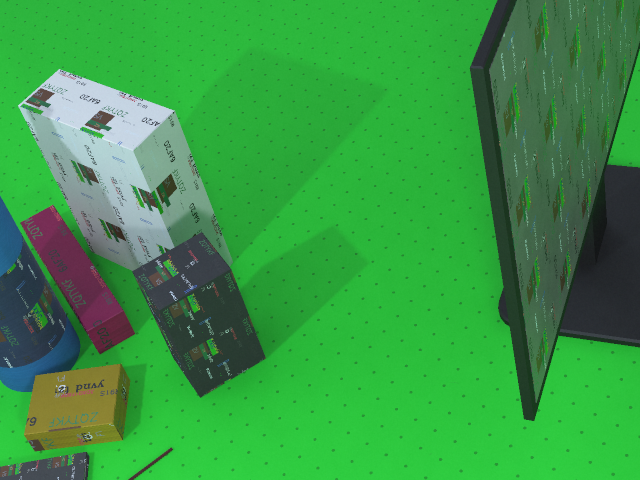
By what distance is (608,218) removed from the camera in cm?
120.4

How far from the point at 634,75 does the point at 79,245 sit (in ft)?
2.054

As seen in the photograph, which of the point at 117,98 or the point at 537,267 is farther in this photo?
the point at 117,98

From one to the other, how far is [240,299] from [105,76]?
1.775ft

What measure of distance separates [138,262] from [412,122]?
342 millimetres

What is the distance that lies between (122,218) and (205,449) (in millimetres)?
250

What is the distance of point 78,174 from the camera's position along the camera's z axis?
3.987 feet

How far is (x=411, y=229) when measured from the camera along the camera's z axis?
126.3cm

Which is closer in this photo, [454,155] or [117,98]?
[117,98]

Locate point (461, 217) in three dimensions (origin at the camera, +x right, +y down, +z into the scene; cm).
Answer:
(14.4, -2.3, 126.0)

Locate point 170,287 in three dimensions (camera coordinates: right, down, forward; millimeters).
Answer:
(-132, 42, 1092)

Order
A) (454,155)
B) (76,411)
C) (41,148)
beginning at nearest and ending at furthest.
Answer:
1. (76,411)
2. (41,148)
3. (454,155)

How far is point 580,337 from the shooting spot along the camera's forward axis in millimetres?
1122

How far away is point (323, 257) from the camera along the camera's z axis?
1.262 metres

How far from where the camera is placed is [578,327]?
1.122m

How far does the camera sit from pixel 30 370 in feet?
3.928

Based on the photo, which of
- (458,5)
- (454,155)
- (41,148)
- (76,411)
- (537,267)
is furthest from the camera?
(458,5)

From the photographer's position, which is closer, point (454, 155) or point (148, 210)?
point (148, 210)

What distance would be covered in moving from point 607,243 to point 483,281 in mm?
123

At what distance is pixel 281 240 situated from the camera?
129.1 cm

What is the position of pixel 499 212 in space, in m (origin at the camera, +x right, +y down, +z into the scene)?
(0.113, -0.017, 0.776)

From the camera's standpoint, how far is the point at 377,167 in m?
1.336

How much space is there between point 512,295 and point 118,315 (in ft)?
1.658
